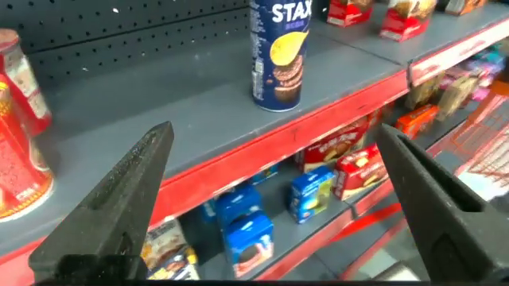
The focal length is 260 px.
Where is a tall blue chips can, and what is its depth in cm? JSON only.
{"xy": [277, 52], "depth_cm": 27.9}
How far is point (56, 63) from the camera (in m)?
0.381
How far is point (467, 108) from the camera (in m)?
1.018
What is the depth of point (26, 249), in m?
0.204
